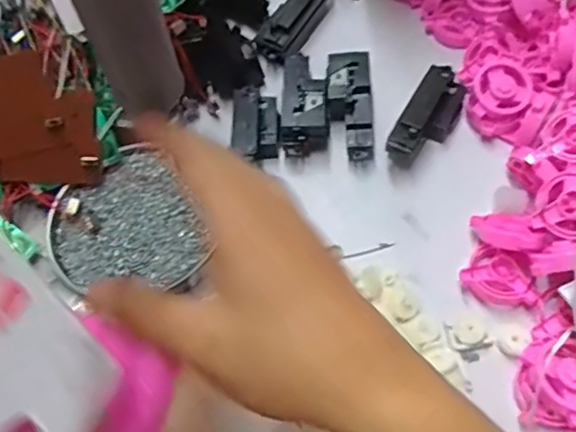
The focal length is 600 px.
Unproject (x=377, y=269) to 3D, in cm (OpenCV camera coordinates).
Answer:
(6.7, 4.0, 44.5)

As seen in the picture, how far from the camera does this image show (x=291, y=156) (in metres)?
0.51

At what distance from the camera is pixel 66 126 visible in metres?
0.48

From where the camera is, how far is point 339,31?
0.59m

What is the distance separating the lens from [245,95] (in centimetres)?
51.0

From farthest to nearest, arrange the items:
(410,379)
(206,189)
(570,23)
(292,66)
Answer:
(292,66), (570,23), (206,189), (410,379)

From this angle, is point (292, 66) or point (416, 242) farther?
point (292, 66)

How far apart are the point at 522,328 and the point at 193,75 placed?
0.33 metres

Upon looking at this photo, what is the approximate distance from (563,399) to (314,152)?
269 millimetres

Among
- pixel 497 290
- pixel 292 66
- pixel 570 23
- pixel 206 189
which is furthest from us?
pixel 292 66

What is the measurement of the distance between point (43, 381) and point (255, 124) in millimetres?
320

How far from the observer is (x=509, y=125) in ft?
1.60

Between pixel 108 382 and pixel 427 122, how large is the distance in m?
0.35

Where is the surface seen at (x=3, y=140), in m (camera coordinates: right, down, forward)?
(-0.246, -0.065, 0.531)

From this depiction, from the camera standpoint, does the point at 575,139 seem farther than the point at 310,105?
No

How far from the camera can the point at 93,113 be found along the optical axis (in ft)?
1.59

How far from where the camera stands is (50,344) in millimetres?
210

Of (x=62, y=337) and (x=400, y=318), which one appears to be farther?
(x=400, y=318)

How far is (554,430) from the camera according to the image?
381 millimetres

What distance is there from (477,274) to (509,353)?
59 mm

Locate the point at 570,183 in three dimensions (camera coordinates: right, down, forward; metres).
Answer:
(0.201, -0.023, 0.416)

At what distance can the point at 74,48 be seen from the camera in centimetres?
47.6

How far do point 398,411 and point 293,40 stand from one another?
1.353ft
